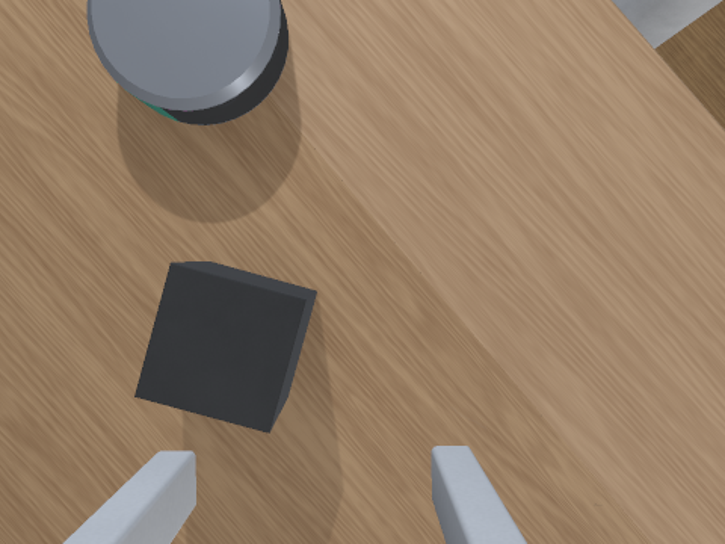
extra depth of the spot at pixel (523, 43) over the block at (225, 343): 0.053 m
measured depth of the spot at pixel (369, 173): 0.269 m
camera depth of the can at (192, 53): 0.232 m
